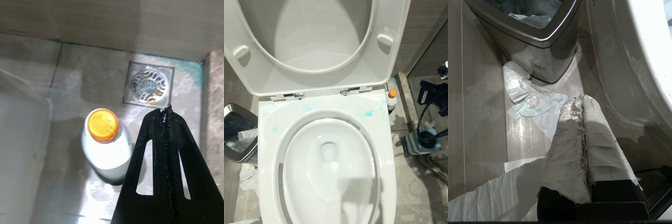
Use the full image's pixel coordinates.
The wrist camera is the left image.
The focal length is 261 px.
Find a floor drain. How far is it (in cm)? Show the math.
Pixel: (149, 84)
Endpoints: (125, 82), (171, 88)
Size in pixels = sqrt((171 - 125)**2 + (88 - 82)**2) = 46 px
True size ~ 10.4 cm
Distance from the camera = focal length * true size / size in pixels = 261 * 10.4 / 46 = 59.0 cm
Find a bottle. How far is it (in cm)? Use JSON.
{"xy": [105, 144], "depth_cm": 27.6}
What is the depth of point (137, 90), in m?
0.57
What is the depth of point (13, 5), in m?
0.49
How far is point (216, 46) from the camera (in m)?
0.54
